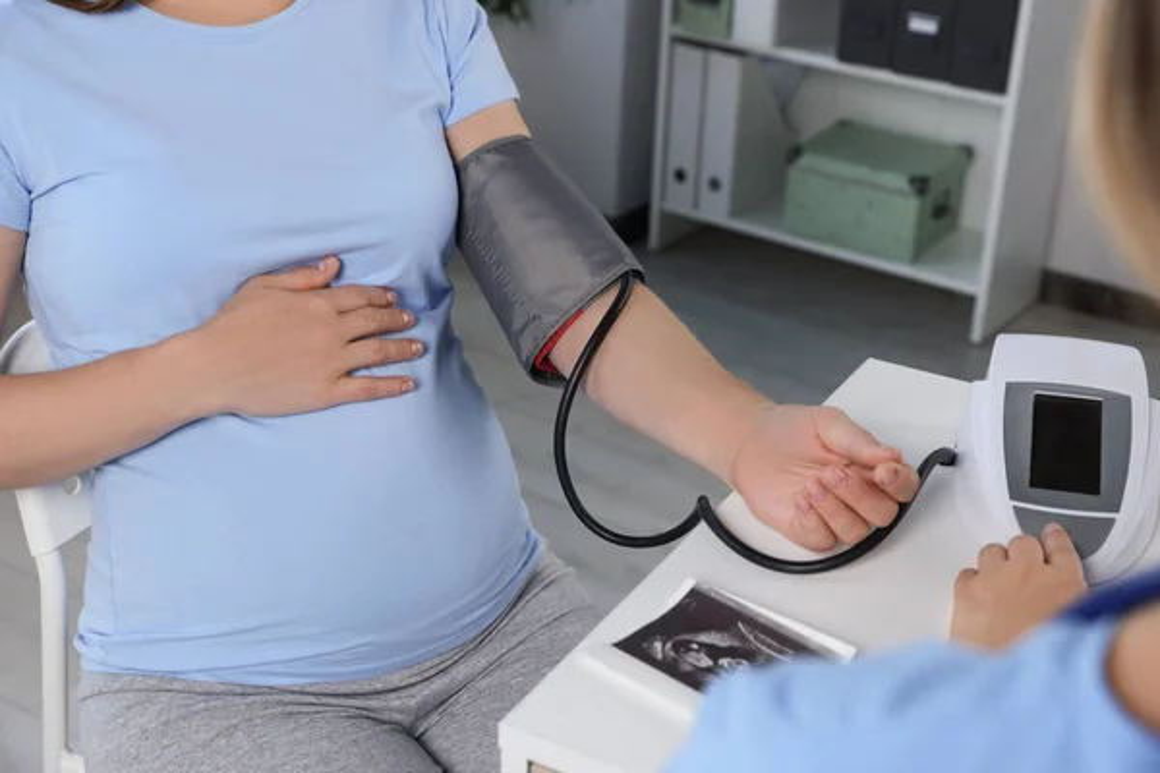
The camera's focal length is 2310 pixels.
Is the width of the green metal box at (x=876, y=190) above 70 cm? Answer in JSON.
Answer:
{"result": false}
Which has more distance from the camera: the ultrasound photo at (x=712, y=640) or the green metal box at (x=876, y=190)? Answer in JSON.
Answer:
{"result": "green metal box"}
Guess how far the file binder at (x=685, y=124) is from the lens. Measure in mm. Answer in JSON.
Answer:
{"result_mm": 4044}
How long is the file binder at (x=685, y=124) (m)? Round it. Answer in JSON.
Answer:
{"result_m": 0.28}
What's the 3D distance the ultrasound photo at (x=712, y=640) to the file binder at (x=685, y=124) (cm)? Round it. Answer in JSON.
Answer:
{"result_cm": 250}
